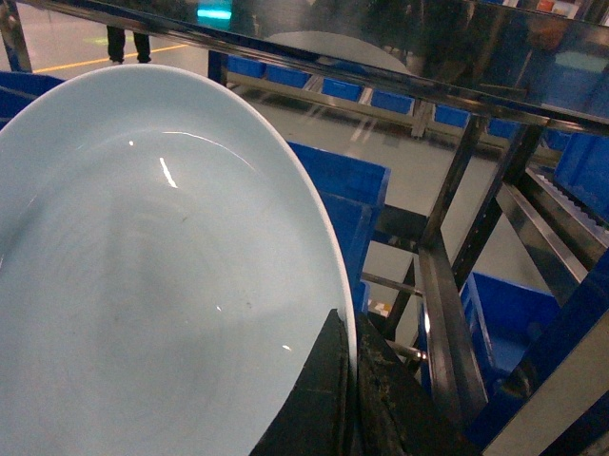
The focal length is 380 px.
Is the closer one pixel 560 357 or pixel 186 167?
pixel 186 167

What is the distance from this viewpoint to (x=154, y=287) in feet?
0.43

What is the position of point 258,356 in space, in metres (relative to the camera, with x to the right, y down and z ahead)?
(-0.015, 0.036, 0.113)

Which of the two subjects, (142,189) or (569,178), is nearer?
(142,189)

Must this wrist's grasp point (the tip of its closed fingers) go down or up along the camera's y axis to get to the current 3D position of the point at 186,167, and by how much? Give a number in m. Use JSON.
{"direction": "up", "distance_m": 0.046}

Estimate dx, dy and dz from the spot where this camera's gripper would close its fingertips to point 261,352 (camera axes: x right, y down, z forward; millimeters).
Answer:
(-23, 12, 12)

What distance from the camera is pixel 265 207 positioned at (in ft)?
0.38

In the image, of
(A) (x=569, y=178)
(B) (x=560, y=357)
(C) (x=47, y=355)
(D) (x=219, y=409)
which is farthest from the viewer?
(A) (x=569, y=178)

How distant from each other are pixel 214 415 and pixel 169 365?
0.93 inches

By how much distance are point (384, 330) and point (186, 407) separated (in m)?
1.22

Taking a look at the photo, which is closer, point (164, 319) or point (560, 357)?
point (164, 319)

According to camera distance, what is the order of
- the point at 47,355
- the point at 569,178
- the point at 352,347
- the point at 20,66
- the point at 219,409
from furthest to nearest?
the point at 20,66, the point at 569,178, the point at 47,355, the point at 219,409, the point at 352,347

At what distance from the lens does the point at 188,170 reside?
12.9cm

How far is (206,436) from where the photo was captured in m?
0.11

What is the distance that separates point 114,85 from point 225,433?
0.12 meters

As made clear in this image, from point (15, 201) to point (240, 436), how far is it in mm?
118

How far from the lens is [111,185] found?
13.9 centimetres

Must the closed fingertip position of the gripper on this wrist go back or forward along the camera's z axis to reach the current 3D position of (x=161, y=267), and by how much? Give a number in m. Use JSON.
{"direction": "forward", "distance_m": 0.029}

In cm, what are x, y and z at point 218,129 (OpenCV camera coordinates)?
(-2.9, -3.4, 12.1)

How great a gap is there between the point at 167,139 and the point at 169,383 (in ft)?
0.27

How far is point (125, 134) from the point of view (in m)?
0.14

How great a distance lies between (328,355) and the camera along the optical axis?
79 mm

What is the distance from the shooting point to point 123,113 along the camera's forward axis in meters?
0.13

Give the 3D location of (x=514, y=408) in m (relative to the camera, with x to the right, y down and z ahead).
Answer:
(0.161, 0.136, 0.297)

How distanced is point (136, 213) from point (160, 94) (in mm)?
42

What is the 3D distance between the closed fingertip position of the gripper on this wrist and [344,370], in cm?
2.5

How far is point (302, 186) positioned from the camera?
98 millimetres
